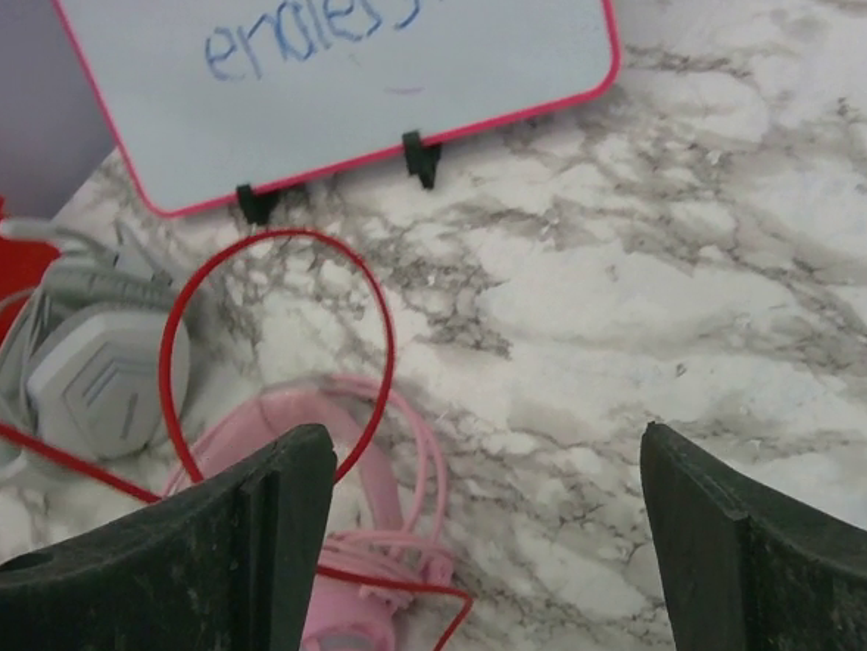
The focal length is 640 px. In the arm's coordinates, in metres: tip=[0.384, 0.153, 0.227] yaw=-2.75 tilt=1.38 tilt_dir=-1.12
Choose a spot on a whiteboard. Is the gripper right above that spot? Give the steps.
Whiteboard: at (262, 92)
Where the gripper would land: (627, 580)
Offset right in the image ≈ -0.232 m
Offset up in the image ≈ 0.355 m
Image right, in the arm's axes = (cos(yaw), sin(yaw)) = (cos(-2.75), sin(-2.75)) = (-0.924, -0.382)
Image up, in the arm's axes = (-sin(yaw), cos(yaw)) = (0.382, -0.924)
Move = offset right × image right + offset up × image up = -0.232 × (-0.924, -0.382) + 0.355 × (0.382, -0.924) = (0.350, -0.239) m
New position = tip + move = (0.384, 0.153) + (0.350, -0.239) = (0.734, -0.086) m
Distance to move = √(0.350² + (-0.239)²) = 0.424 m
Lined up (within 0.02 m)? 0.424 ≥ 0.02, so no
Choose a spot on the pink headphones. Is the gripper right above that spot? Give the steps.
Pink headphones: at (349, 625)
Where the gripper would land: (627, 580)
Offset right in the image ≈ -0.121 m
Offset up in the image ≈ -0.023 m
Image right, in the arm's axes = (cos(yaw), sin(yaw)) = (cos(-2.75), sin(-2.75)) = (-0.924, -0.382)
Image up, in the arm's axes = (-sin(yaw), cos(yaw)) = (0.382, -0.924)
Move = offset right × image right + offset up × image up = -0.121 × (-0.924, -0.382) + (-0.023) × (0.382, -0.924) = (0.103, 0.067) m
New position = tip + move = (0.384, 0.153) + (0.103, 0.067) = (0.487, 0.220) m
Distance to move = √(0.103² + 0.067²) = 0.123 m
Lined up (within 0.02 m)? 0.123 ≥ 0.02, so no
